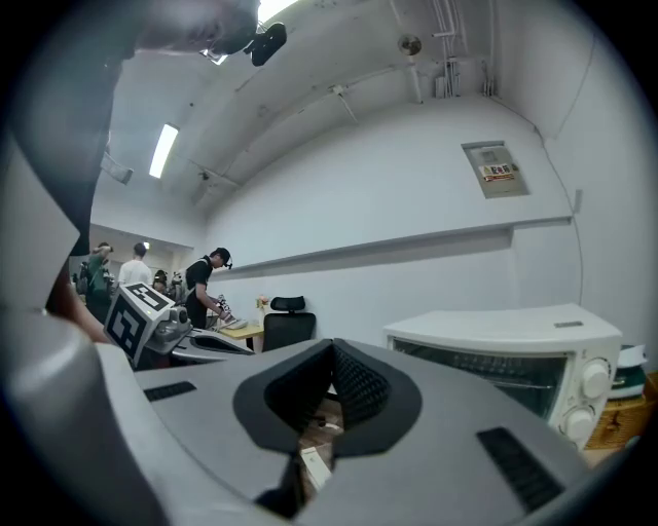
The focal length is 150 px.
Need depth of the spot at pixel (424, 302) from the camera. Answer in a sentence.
In this image, the depth of the spot at pixel (424, 302) is roughly 105.4 cm.
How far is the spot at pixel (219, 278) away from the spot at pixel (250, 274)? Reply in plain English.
Straight-line distance, the spot at pixel (219, 278) to the spot at pixel (250, 274): 111.5 cm.
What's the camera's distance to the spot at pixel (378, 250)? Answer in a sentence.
From the viewpoint of this photo, the spot at pixel (378, 250) is 127.5 cm away.
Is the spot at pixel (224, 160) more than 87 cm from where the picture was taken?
Yep
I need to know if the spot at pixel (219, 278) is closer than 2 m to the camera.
Nope
